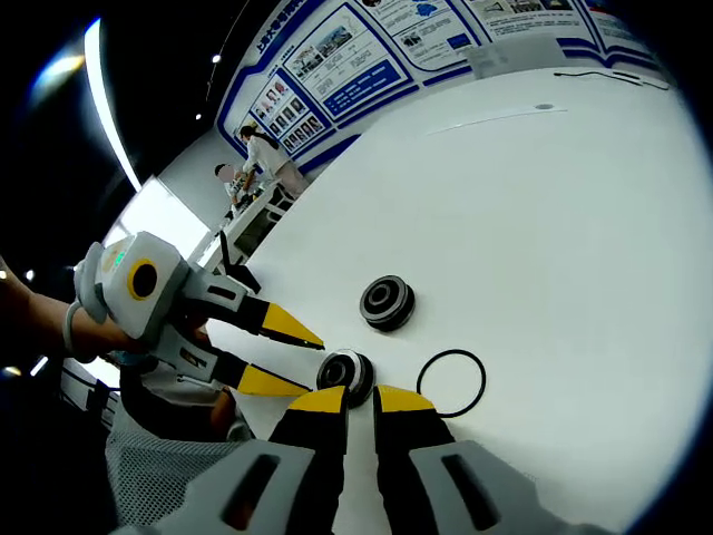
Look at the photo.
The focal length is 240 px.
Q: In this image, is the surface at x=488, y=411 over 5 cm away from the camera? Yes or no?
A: Yes
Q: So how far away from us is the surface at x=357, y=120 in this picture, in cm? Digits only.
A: 219.2
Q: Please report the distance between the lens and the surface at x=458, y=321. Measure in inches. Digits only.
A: 5.8
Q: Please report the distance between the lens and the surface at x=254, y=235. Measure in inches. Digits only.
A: 86.0
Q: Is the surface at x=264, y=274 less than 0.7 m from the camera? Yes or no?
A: Yes
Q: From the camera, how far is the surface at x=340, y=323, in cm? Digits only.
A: 21.7
